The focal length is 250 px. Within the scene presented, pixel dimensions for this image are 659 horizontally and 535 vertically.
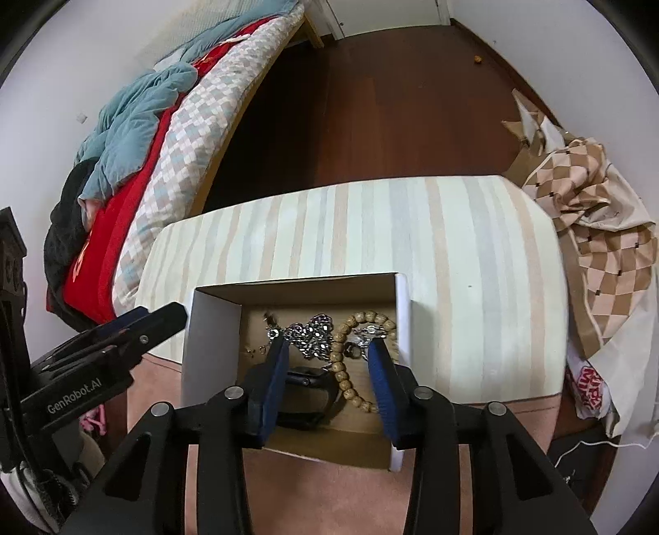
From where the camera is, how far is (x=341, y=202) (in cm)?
26.0

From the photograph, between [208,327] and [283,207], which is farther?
[283,207]

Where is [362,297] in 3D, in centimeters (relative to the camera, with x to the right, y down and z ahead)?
(2.7, 1.4, 19.6)

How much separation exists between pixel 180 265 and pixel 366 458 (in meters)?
0.346

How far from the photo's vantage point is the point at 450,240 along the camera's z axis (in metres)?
0.206

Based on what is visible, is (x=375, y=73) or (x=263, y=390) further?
(x=375, y=73)

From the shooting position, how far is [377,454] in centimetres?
13.6

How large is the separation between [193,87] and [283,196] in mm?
744

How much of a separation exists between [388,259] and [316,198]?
0.111 meters

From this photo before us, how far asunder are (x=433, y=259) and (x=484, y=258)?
47 millimetres

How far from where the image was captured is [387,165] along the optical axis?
0.792 metres

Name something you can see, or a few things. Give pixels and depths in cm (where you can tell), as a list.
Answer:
- tangled silver metal chain [311, 336]
- pastel striped tabletop [474, 255]: 19.3 cm
- black strap watch [307, 381]: 18.3 cm
- open white-walled cardboard box [214, 329]: 22.4 cm
- tan wooden bead bracelet [344, 373]

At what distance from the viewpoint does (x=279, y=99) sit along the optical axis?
1198 mm

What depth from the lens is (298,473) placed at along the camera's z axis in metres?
0.191

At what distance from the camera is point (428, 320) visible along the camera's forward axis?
19.6 centimetres

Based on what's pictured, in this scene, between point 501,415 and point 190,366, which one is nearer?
point 501,415

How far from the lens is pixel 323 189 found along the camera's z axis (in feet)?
0.900

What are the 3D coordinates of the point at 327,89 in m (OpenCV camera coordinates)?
(-0.003, -1.015, 1.074)
